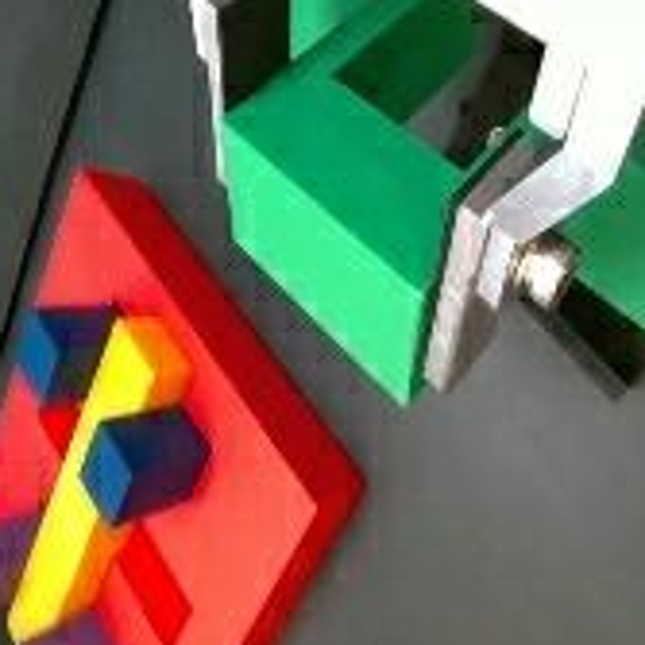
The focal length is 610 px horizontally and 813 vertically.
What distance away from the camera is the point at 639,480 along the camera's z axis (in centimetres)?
26.9

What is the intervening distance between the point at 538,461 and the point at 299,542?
122mm

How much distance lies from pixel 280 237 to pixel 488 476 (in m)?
0.190

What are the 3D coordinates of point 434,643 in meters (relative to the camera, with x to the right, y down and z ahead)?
(0.060, 0.130, 0.320)

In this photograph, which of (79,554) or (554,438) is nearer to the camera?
(554,438)

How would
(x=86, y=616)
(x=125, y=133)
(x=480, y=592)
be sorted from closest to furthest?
(x=480, y=592)
(x=86, y=616)
(x=125, y=133)

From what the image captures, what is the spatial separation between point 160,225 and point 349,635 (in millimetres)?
229

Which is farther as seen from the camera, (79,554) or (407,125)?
(79,554)

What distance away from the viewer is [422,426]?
0.323 m

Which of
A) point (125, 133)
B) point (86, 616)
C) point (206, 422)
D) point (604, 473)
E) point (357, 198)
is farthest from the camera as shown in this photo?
point (125, 133)

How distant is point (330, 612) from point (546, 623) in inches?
4.90

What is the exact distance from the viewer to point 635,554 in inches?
10.63

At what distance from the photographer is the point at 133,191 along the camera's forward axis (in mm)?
411

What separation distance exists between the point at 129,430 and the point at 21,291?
275 millimetres

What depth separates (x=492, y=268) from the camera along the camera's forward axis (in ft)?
0.375

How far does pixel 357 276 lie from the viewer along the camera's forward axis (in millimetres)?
141

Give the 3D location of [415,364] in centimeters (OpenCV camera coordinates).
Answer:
(2.1, 0.8, 14.1)

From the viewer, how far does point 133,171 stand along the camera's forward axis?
0.439 meters

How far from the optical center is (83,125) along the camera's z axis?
46.9 centimetres

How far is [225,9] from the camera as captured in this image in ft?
0.478

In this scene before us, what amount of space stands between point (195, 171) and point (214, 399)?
135 millimetres

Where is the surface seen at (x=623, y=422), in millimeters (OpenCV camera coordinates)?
(135, 34, 273)

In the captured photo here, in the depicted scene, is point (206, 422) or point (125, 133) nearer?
point (206, 422)
